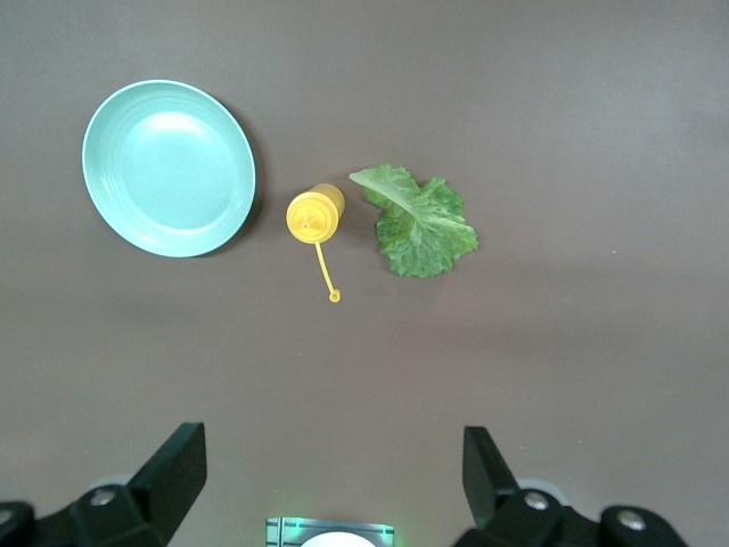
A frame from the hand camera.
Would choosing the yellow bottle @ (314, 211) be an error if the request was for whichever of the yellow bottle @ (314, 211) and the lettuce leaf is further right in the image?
yes
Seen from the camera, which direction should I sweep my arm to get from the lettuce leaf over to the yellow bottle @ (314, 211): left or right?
left
